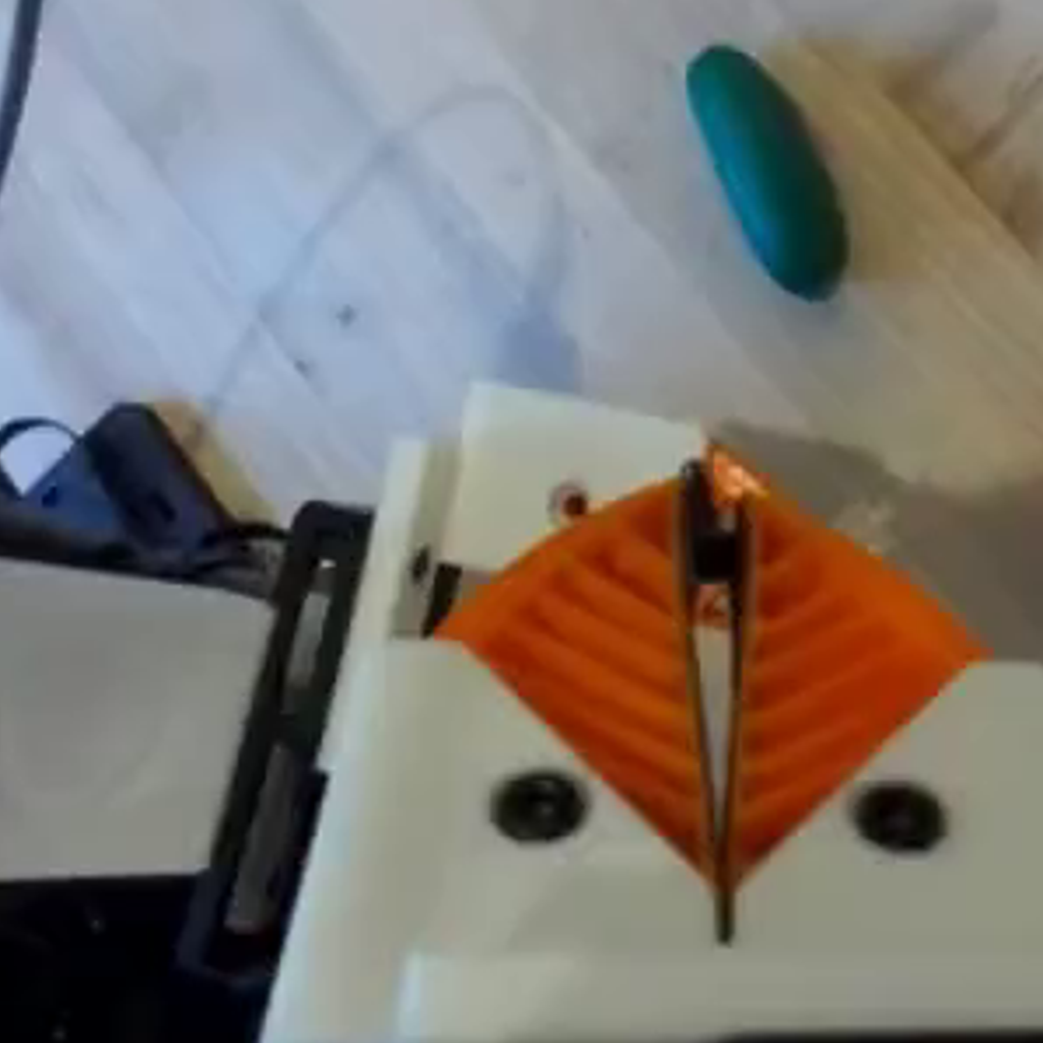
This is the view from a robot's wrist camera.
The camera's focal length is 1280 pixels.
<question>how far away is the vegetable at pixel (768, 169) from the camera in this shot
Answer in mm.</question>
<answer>402 mm</answer>
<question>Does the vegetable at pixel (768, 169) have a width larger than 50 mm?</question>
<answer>nope</answer>
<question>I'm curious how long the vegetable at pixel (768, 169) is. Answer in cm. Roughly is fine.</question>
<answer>9 cm</answer>
